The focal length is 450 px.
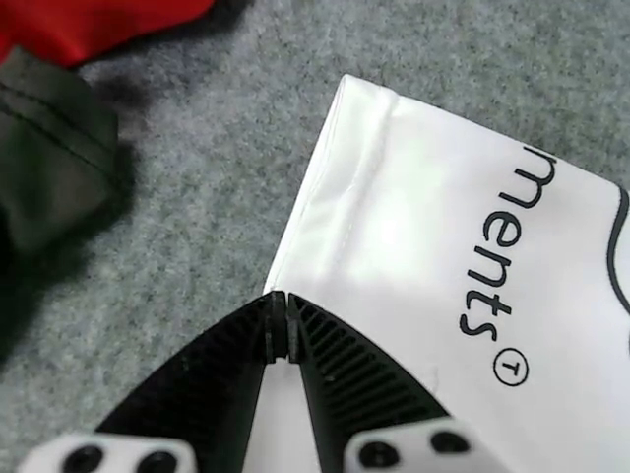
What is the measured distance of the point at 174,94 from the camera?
0.15 meters

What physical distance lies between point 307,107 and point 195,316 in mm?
78

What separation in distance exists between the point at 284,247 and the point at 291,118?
0.143 ft

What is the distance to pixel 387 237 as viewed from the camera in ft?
0.47

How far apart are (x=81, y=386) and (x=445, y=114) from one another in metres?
0.15

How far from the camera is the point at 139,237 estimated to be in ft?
0.47

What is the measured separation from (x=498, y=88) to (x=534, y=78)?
1.4cm

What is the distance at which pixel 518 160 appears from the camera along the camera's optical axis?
0.480ft

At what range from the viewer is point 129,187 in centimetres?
14.6

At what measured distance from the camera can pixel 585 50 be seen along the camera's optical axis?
0.524 ft

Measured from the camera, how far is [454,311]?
140 mm

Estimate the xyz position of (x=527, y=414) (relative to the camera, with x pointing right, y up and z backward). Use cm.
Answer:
(6.9, -5.7, -13.9)

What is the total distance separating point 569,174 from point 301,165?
3.50 inches

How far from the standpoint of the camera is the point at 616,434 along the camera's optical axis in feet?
0.45

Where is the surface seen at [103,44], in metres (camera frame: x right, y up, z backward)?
(-0.063, 0.059, -0.143)

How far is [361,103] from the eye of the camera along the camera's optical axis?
5.85 inches

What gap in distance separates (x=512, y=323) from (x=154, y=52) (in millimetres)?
146

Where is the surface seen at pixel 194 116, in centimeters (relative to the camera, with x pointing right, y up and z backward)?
(-3.6, 3.8, -14.9)
